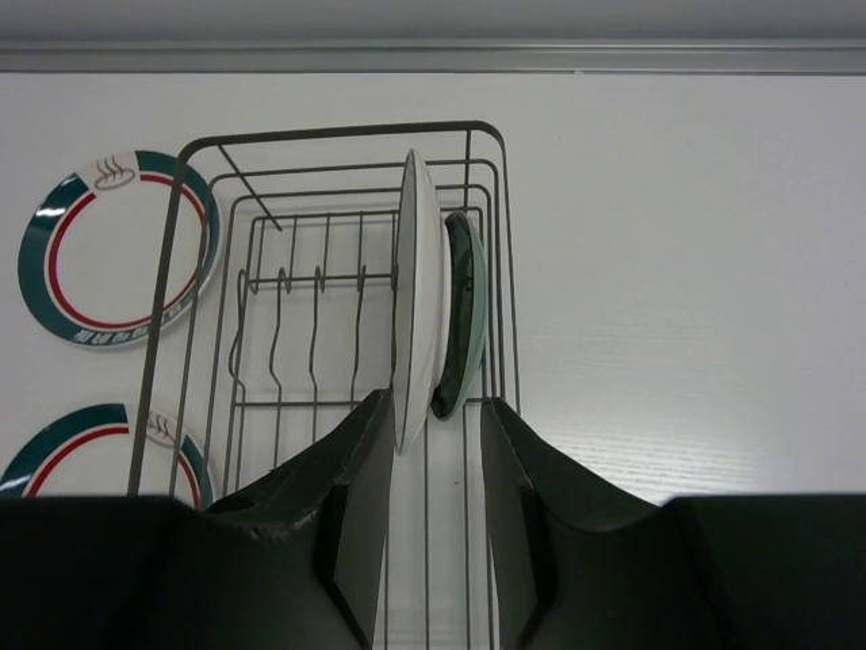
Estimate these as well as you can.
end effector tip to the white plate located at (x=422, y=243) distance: 0.158 meters.
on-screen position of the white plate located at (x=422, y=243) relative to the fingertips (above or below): Above.
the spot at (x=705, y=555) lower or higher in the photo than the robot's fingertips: Lower.
